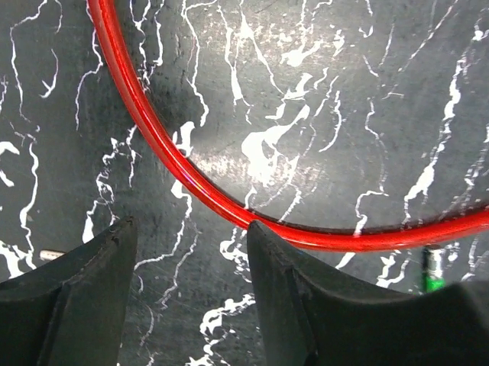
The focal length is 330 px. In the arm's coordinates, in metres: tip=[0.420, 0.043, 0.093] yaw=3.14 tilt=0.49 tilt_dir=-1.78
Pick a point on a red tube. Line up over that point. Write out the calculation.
Red tube: at (183, 164)
Going straight down, the gripper lands at: (180, 174)
Gap right in the image ≈ 0.002 m
Gap up in the image ≈ 0.006 m
Image right, in the arm's axes = (cos(yaw), sin(yaw)) = (cos(3.14), sin(3.14)) = (-1.000, 0.002)
Image up, in the arm's axes = (-sin(yaw), cos(yaw)) = (-0.002, -1.000)
Move = gap right * image right + gap up * image up = 0.002 * (-1.000, 0.002) + 0.006 * (-0.002, -1.000) = (-0.002, -0.006) m
Target = tip + move = (0.420, 0.043) + (-0.002, -0.006) = (0.418, 0.037) m
Distance to move = sqrt((-0.002)^2 + (-0.006)^2) = 0.006 m
Lined up already (within 0.02 m)? 0.006 < 0.02, so yes
